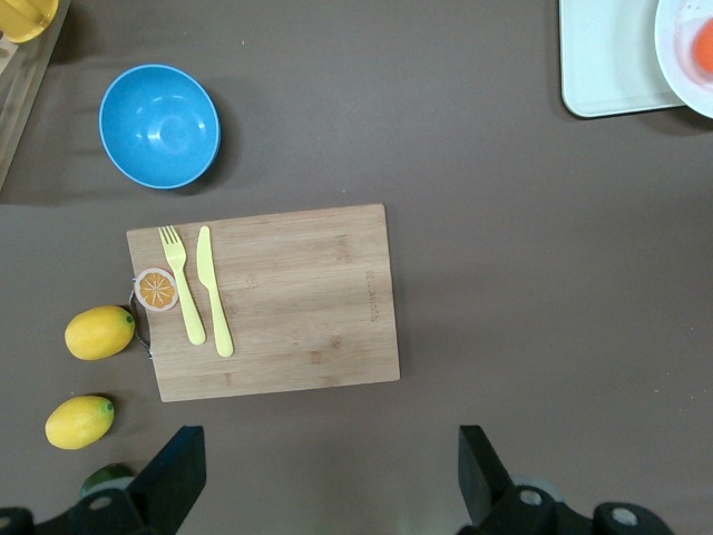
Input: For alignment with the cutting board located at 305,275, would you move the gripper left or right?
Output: left
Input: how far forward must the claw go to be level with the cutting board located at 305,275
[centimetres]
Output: 39.6 cm
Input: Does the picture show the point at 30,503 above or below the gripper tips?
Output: below
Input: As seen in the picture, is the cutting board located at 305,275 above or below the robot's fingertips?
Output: above
